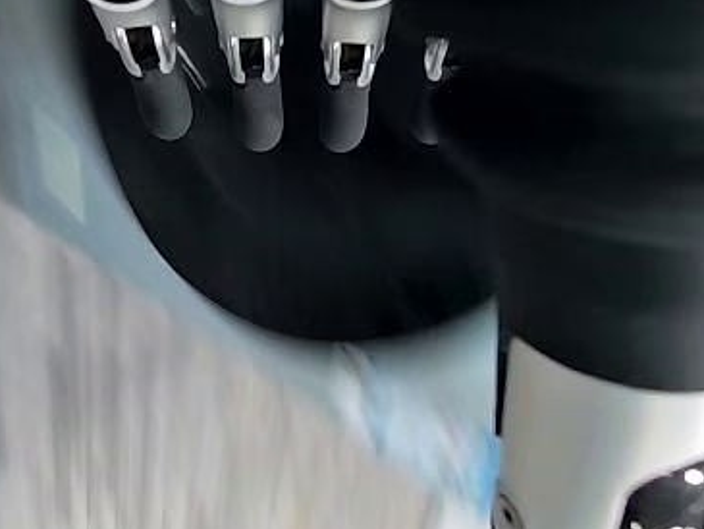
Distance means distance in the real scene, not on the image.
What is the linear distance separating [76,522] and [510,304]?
3.803 ft

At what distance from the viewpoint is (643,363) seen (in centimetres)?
7.0

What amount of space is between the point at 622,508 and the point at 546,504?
0.018 metres

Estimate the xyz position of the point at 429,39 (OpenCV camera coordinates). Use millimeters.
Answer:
(8, -24, 64)

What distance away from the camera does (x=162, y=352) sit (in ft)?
3.415

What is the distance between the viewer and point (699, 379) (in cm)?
6.9

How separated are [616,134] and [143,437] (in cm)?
116.0

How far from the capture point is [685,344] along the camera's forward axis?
0.214 ft

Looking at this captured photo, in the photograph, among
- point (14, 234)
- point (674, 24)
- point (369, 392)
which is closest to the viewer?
point (674, 24)

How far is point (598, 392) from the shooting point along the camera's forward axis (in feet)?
0.250

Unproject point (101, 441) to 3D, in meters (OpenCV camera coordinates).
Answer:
(-0.425, 0.298, 1.002)

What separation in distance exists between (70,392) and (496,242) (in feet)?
3.162

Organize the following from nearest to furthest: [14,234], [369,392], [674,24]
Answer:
1. [674,24]
2. [369,392]
3. [14,234]

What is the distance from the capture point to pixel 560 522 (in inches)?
5.25

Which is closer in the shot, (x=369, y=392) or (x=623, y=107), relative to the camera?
(x=623, y=107)

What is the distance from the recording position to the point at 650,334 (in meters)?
0.067

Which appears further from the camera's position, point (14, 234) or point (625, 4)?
point (14, 234)

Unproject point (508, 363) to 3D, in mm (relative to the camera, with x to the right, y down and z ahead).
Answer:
(31, 20, 123)

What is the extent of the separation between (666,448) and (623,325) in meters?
0.053

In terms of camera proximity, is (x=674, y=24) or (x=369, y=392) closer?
(x=674, y=24)

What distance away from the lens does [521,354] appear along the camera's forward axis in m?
0.105

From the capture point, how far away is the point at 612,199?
5.8cm
